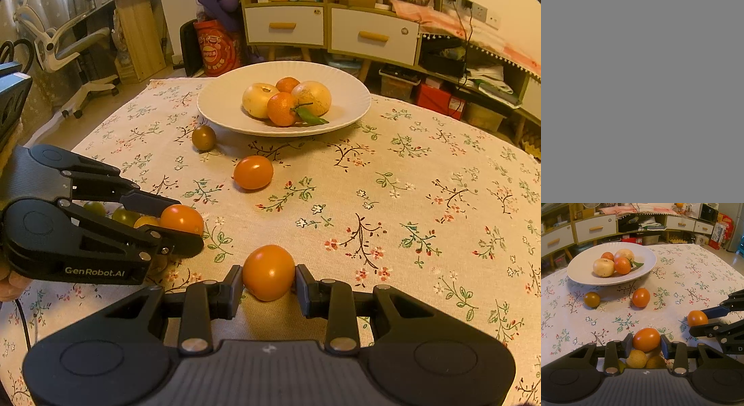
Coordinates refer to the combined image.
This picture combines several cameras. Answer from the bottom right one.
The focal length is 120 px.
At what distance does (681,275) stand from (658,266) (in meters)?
0.069

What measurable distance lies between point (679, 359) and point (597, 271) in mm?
225

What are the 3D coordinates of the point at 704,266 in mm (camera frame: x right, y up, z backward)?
(198, 125, -323)

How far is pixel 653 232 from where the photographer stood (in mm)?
1095

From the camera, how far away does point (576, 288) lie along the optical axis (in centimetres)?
22.9

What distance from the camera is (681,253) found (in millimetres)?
367

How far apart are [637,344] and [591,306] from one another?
4.40 inches

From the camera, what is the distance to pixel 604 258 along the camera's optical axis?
0.793 feet

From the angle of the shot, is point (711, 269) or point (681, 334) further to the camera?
point (711, 269)

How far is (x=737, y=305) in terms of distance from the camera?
129mm

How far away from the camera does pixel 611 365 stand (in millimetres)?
63

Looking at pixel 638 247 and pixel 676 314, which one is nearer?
pixel 676 314

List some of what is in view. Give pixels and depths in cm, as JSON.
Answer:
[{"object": "plate", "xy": [578, 270], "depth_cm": 23.2}, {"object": "orange tomato", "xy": [646, 339], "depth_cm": 14.0}]

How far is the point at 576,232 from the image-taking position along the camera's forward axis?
72.0 centimetres

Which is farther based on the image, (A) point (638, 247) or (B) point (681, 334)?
(A) point (638, 247)

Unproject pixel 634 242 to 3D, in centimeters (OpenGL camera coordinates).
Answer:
(-8.1, 63.6, -107.1)

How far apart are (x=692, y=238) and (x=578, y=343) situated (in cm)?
168.7

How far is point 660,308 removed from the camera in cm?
20.7
